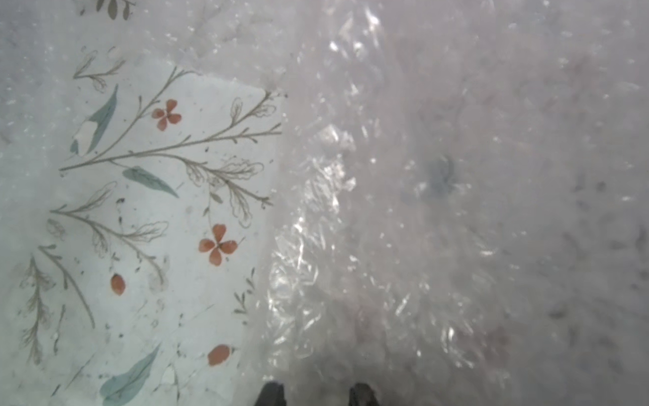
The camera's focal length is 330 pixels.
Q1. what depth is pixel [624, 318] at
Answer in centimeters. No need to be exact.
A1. 10 cm

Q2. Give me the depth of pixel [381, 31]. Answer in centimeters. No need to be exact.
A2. 14 cm

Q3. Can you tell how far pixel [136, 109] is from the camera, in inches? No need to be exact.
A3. 6 in

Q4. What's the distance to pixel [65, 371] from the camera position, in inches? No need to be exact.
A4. 5 in

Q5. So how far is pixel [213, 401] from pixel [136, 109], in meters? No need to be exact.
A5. 0.12 m

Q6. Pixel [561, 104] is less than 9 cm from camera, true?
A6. No

